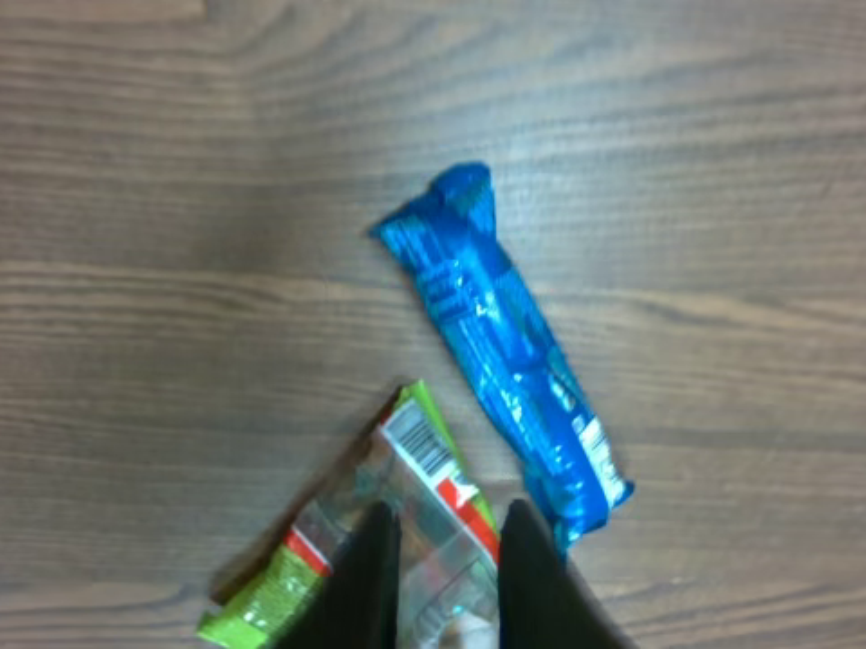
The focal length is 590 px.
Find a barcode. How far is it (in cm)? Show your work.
Position in the image: (408, 429)
Edge pixels: (396, 413), (448, 472)
Span in the image = √((448 - 396)² + (472 - 413)²) = 79 px
Physical span ≈ 3.7 cm
Depth = focal length · physical span / span in the image = 590 · 3.7 / 79 = 27.6 cm
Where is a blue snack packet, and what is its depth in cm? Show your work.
Position in the image: (435, 235)
Edge pixels: (426, 193), (612, 508)
Span in the image = √((612 - 426)² + (508 - 193)²) = 366 px
Physical span ≈ 16.8 cm
Depth = focal length · physical span / span in the image = 590 · 16.8 / 366 = 27.1 cm
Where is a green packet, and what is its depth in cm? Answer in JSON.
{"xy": [405, 471], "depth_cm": 27.3}
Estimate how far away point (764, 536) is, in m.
0.33
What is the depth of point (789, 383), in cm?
31.3
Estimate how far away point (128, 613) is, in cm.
30.2
